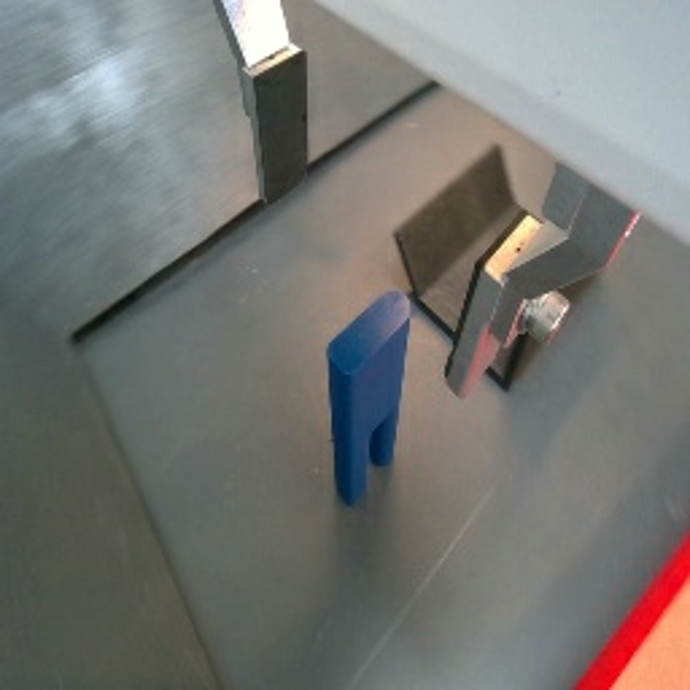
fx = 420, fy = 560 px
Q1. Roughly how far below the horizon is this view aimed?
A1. 52°.

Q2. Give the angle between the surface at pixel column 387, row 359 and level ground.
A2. 90°.

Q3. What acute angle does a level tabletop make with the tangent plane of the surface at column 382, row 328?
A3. 2°.

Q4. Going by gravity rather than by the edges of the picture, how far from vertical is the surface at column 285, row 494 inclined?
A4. 90°.

